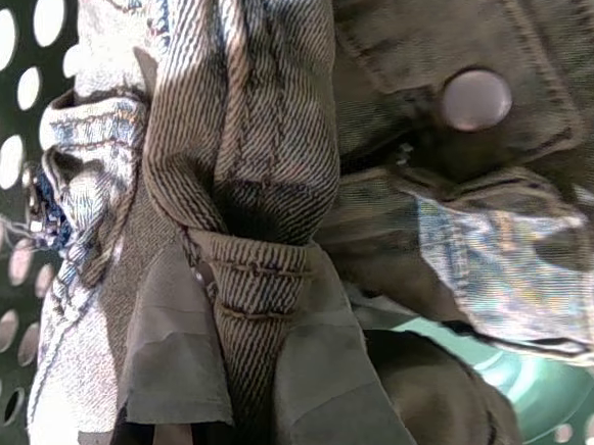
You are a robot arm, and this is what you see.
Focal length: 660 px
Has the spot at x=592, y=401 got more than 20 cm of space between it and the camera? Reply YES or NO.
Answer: YES
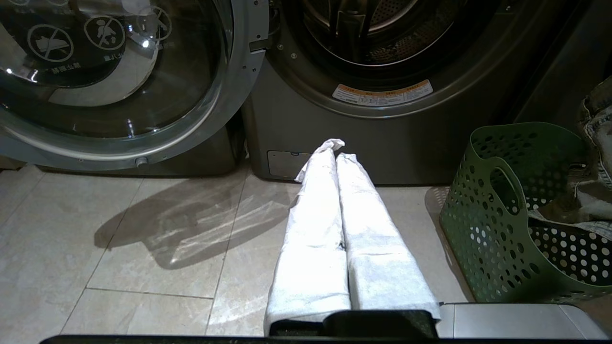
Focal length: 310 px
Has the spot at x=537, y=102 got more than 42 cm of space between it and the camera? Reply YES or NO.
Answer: YES
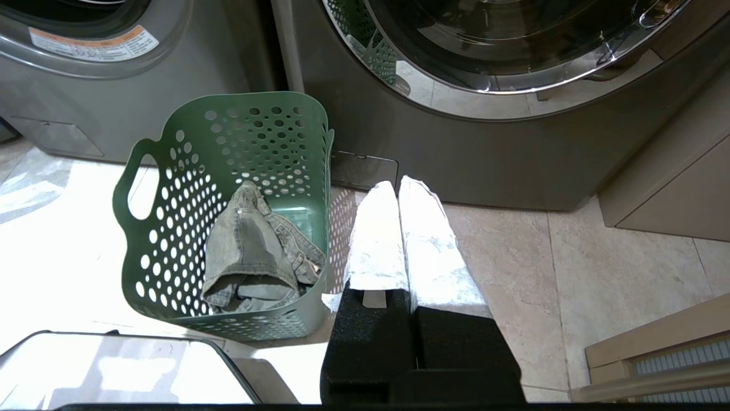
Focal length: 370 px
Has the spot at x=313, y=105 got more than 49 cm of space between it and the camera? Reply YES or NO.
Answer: YES
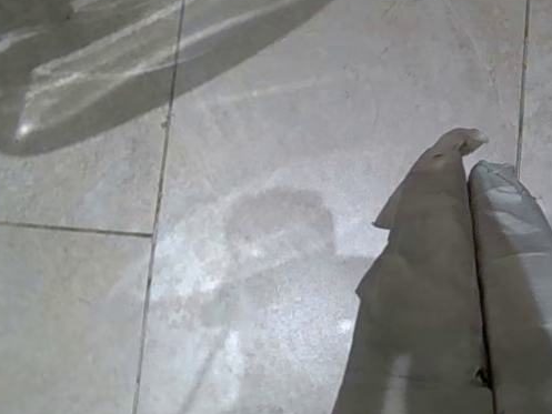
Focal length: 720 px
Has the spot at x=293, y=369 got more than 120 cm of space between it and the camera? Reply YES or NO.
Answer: NO
